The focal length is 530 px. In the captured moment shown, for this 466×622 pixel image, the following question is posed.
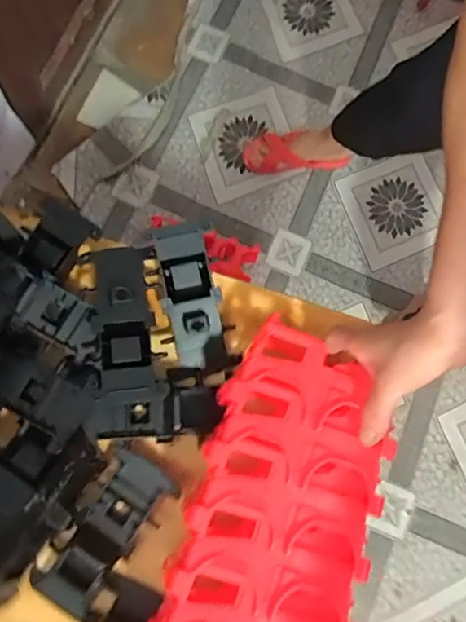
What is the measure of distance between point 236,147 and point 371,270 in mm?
403

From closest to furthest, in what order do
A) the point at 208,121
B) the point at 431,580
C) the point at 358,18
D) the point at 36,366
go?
the point at 36,366, the point at 431,580, the point at 208,121, the point at 358,18

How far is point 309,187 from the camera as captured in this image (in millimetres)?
1166

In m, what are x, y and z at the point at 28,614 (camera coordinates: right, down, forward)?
(-0.182, 0.271, 0.474)

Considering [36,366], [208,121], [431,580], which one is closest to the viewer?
[36,366]

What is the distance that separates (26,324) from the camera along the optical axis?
0.487 m

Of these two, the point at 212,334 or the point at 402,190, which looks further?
the point at 402,190

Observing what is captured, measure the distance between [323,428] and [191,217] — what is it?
2.442ft

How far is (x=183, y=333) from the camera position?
0.514 metres

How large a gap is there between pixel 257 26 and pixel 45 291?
40.64 inches

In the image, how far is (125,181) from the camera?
112.1 centimetres

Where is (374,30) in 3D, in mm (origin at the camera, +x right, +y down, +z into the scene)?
(346, -686, 1286)

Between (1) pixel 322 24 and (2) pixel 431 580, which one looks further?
(1) pixel 322 24

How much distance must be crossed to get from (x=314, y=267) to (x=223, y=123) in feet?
1.256

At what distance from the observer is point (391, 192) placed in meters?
1.179

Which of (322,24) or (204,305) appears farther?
(322,24)

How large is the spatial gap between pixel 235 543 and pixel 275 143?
0.948m

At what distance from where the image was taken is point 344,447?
44.4cm

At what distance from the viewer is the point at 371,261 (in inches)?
44.90

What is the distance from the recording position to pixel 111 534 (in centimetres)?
48.0

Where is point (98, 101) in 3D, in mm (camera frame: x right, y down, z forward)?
(-300, -466, 1161)

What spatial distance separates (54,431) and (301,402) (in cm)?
21.5

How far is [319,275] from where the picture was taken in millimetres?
1118
